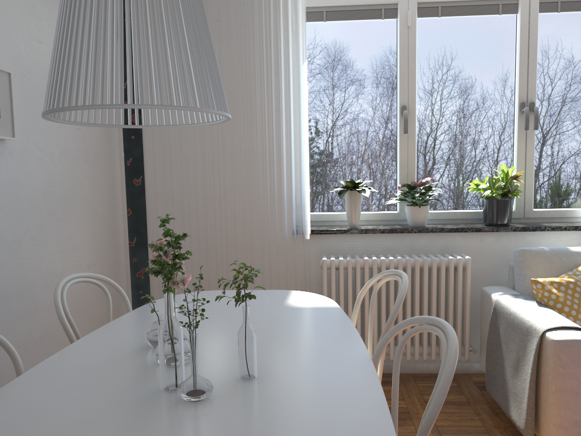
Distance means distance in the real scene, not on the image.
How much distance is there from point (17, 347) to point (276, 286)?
1.51m

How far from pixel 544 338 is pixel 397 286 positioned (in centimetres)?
99

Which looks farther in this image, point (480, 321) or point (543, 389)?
point (480, 321)

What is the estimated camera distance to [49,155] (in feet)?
7.79

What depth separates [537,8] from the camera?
3.17 meters

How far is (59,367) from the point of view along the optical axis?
136 centimetres

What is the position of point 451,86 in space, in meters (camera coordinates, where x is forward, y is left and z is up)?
(3.29, -1.06, 0.92)

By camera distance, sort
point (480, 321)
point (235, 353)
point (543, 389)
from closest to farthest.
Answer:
point (235, 353) → point (543, 389) → point (480, 321)

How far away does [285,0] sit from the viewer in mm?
2964

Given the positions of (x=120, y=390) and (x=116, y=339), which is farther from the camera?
(x=116, y=339)

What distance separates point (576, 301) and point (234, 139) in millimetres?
2045

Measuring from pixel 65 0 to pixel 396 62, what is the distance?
286 centimetres

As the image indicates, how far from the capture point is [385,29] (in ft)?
10.7

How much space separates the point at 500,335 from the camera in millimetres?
2583

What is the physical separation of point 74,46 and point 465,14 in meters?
3.11

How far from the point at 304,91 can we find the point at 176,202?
104 cm

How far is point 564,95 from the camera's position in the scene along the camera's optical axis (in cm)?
325

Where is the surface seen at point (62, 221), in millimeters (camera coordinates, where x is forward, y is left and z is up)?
(2486, 1126, 28)

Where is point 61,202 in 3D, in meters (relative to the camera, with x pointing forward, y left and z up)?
(2.48, 1.13, 0.12)

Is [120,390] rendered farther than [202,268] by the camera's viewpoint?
No

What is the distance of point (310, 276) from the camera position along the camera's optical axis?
3131 millimetres

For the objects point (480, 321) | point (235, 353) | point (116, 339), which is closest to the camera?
point (235, 353)

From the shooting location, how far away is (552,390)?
2070 mm
